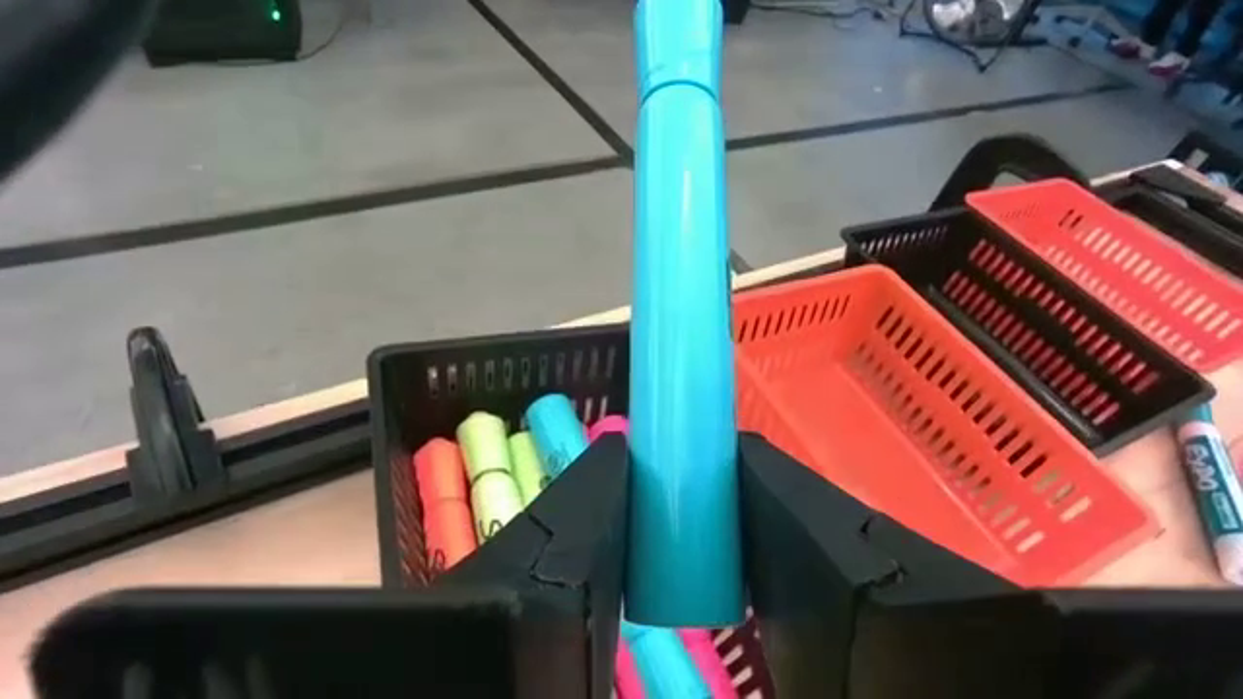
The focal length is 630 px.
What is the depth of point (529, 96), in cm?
236.2
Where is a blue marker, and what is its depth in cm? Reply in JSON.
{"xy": [684, 564], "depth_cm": 9.1}
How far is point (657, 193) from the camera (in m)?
0.111
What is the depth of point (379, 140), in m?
1.975
